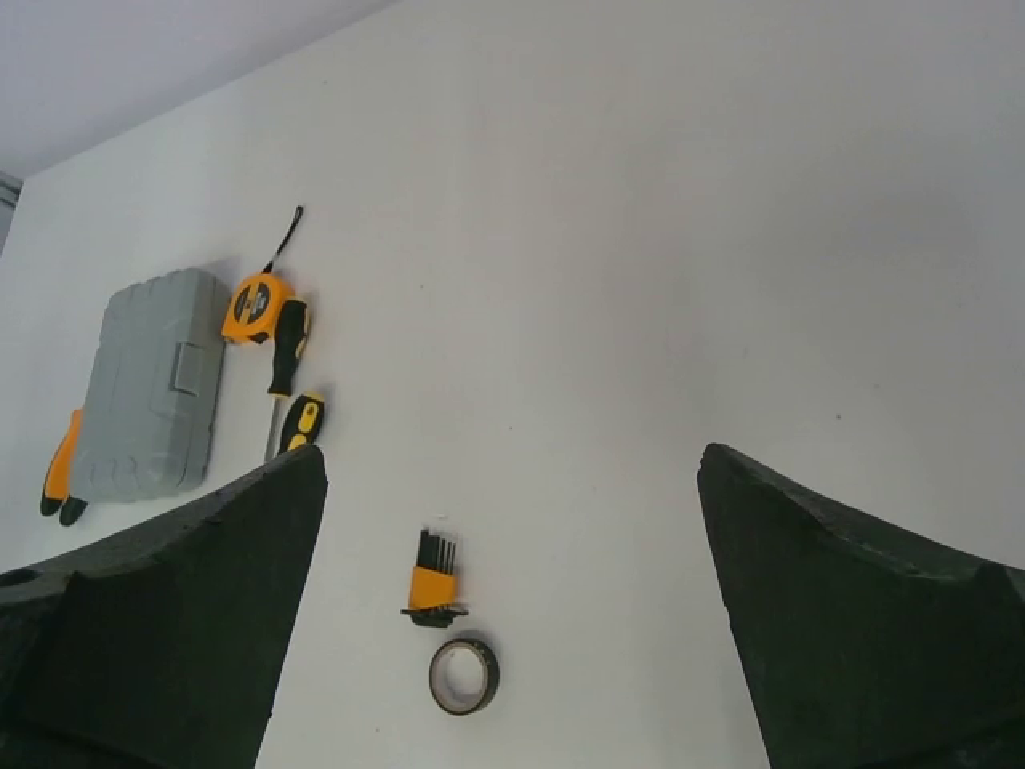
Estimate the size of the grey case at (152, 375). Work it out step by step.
Physical span ≈ 19.8 cm
Edge pixels: (134, 500), (167, 273)
Apparent span = √((167 - 134)² + (500 - 273)²) = 229 px
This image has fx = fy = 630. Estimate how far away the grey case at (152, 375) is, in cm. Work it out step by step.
Distance from the camera = focal length × physical span / apparent span = 630 × 19.8 / 229 = 54.5 cm
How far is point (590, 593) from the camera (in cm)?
36.7
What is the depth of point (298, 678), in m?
0.427
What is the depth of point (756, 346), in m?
0.374
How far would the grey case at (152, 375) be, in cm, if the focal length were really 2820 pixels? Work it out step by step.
Distance from the camera = focal length × physical span / apparent span = 2820 × 19.8 / 229 = 243.8 cm
